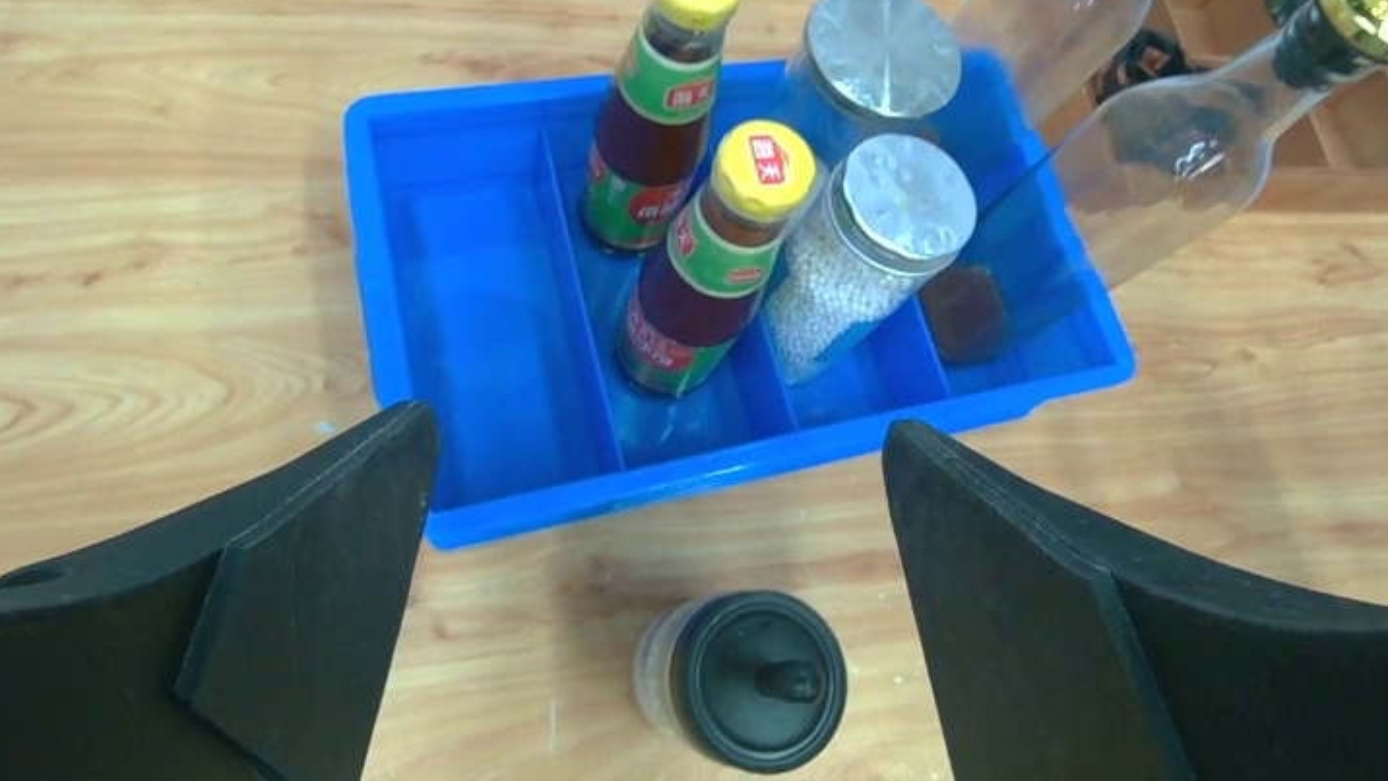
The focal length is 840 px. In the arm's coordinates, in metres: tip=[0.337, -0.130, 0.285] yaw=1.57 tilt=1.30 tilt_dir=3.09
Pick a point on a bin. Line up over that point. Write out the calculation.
Bin: pixel (464, 316)
Where the gripper would land: (550, 593)
Gap right in the picture ≈ -0.055 m
Gap up in the picture ≈ 0.134 m
Picture right, in the arm's axes = (cos(yaw), sin(yaw)) = (cos(1.57), sin(1.57)) = (0.001, 1.000)
Picture up, in the arm's axes = (-sin(yaw), cos(yaw)) = (-1.000, 0.001)
Move = gap right × picture right + gap up × picture up = -0.055 × (0.001, 1.000) + 0.134 × (-1.000, 0.001) = (-0.134, -0.055) m
Target = tip + move = (0.337, -0.130) + (-0.134, -0.055) = (0.203, -0.185) m
Length of the move = √((-0.134)² + (-0.055)²) = 0.145 m
Already lined up (within 0.02 m)? 0.145 ≥ 0.02, so no
